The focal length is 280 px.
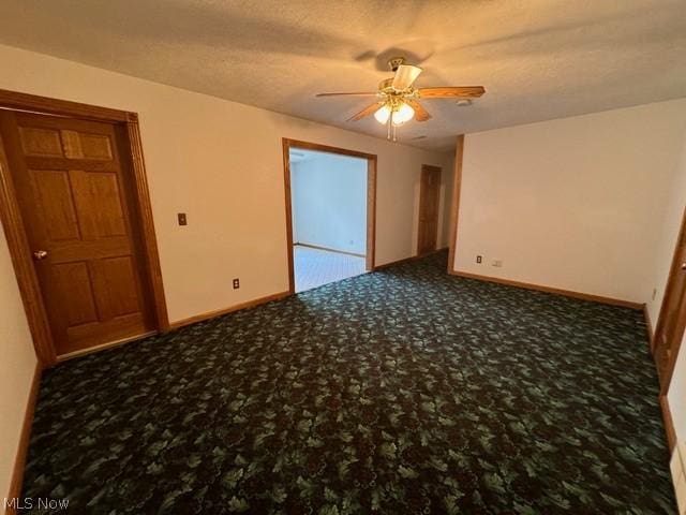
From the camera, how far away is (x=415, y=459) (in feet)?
4.61

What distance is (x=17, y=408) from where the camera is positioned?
58.5 inches

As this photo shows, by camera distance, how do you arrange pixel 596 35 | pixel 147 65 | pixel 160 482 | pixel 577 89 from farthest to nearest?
pixel 577 89 → pixel 147 65 → pixel 596 35 → pixel 160 482

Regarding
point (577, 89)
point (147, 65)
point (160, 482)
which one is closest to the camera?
point (160, 482)

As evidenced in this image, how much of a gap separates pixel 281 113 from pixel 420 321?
9.35 feet

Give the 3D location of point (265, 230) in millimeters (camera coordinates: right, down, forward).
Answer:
(-945, -332, 3350)

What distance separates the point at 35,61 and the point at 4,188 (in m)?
0.90

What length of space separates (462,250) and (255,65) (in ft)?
12.6

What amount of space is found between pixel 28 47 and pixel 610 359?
15.9 feet

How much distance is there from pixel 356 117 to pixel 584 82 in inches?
77.4

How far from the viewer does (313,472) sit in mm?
1344

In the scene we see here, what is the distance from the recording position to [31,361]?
1.95 metres

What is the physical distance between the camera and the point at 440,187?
20.3 feet

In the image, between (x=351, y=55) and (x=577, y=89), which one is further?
(x=577, y=89)

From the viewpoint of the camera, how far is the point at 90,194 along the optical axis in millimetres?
2271

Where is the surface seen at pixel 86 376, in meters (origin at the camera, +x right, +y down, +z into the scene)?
(-1.93, 0.89, 2.07)

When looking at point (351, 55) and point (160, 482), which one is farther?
point (351, 55)

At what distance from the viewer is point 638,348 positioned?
240 centimetres

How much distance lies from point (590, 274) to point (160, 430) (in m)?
4.67

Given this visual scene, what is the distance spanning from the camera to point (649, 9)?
1.44 m

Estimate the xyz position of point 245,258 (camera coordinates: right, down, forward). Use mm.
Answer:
(-1141, 6, 3238)

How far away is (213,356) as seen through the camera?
91.1 inches

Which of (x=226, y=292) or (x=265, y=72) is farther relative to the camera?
(x=226, y=292)
